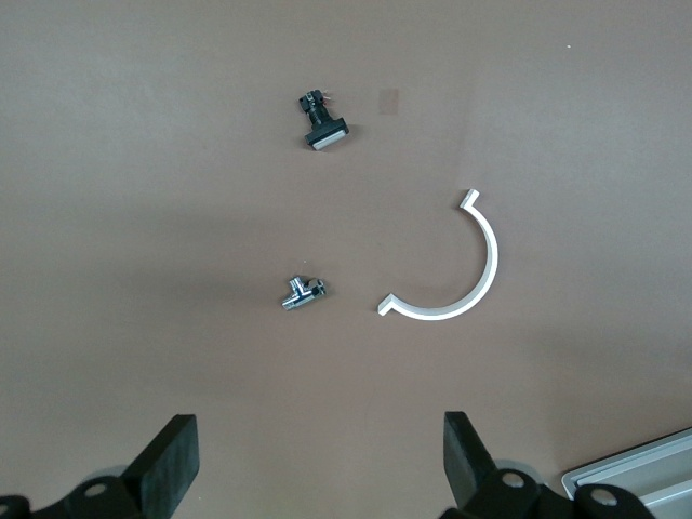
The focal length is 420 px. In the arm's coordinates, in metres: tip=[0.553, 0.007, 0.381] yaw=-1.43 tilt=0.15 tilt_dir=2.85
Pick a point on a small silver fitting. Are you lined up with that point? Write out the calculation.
Small silver fitting: pixel (304, 292)
Spot straight below the gripper: (360, 245)
Error right in the picture: about -0.072 m
Error up in the picture: about -0.057 m
Picture right, in the arm's axes = (cos(yaw), sin(yaw)) = (cos(-1.43), sin(-1.43)) = (0.140, -0.990)
Picture up, in the arm's axes = (-sin(yaw), cos(yaw)) = (0.990, 0.140)
Move = error right * picture right + error up * picture up = -0.072 * (0.140, -0.990) + (-0.057) * (0.990, 0.140) = (-0.067, 0.063) m
Target = tip + move = (0.553, 0.007) + (-0.067, 0.063) = (0.486, 0.070) m
Length of the move = sqrt((-0.067)^2 + 0.063^2) = 0.092 m
Lined up (within 0.02 m)? 0.092 >= 0.02, so no
